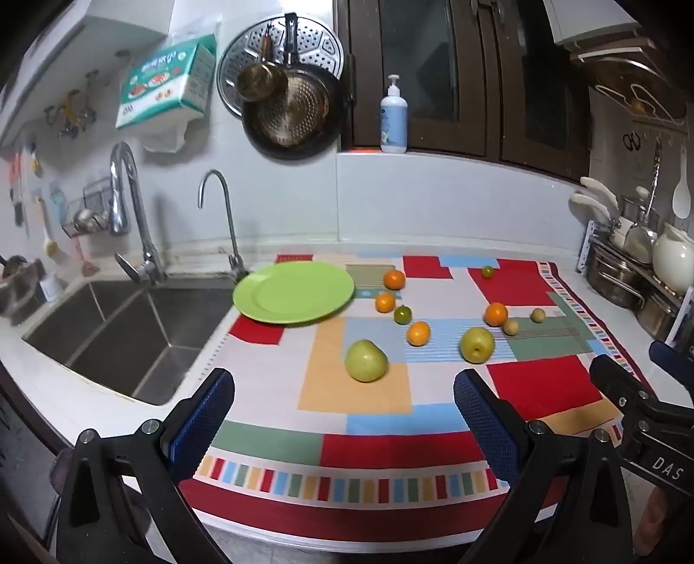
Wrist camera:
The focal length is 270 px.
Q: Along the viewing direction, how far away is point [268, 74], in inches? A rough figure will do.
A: 14
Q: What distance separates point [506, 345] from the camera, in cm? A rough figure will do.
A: 35
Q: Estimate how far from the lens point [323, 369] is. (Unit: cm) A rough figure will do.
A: 33
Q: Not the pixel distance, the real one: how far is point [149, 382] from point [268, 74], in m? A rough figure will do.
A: 0.57
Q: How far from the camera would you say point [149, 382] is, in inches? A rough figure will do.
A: 13
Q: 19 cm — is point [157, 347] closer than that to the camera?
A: No.
